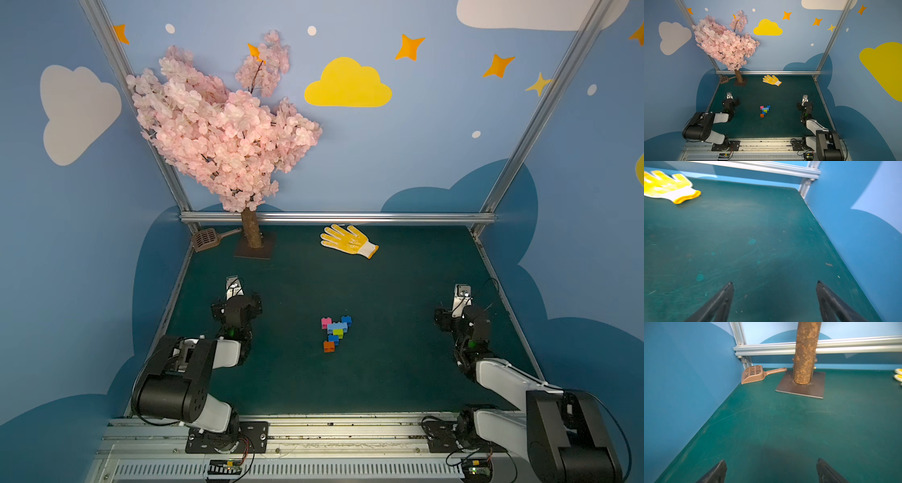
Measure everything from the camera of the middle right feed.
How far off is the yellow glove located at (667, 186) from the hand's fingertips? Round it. 18 in
